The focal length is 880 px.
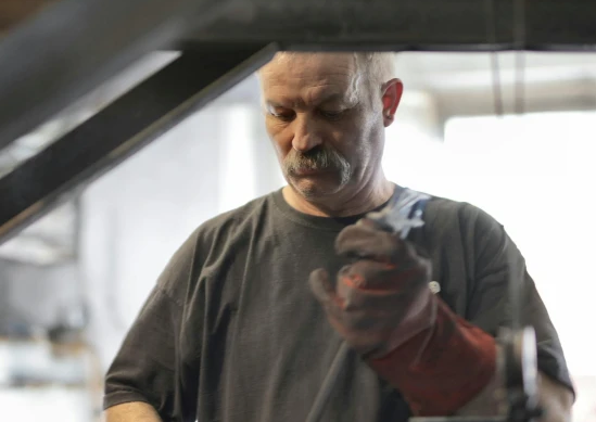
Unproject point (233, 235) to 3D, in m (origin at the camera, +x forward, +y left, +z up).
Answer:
(1.25, 0.09, -0.04)

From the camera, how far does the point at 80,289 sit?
86.4 inches

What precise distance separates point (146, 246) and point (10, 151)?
70cm

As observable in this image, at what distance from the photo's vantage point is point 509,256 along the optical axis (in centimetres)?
116

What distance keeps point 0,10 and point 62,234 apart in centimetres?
137

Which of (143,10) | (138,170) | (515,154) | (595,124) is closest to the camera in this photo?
(143,10)

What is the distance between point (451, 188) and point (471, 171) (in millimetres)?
50

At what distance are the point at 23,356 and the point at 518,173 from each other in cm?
140

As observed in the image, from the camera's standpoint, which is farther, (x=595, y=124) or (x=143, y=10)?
(x=595, y=124)

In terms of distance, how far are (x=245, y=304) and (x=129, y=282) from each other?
1089mm

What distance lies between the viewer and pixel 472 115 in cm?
145

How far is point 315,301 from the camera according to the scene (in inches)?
46.3

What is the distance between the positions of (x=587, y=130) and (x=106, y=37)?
5.08 ft

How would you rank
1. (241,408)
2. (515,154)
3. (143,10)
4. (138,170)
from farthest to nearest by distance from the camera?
(138,170) > (515,154) > (241,408) > (143,10)

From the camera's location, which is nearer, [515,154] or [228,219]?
[228,219]

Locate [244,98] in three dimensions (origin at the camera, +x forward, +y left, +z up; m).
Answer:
(2.38, 0.14, 0.30)

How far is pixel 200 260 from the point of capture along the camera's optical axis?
1239 millimetres

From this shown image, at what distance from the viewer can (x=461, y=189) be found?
4.70 ft

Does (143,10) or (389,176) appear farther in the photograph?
(389,176)

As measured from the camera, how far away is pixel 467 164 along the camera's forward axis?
1.46m

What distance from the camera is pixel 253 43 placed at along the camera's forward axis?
0.88 metres

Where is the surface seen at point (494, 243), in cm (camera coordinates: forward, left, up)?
(117, -26, -4)

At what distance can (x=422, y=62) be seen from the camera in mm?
1538
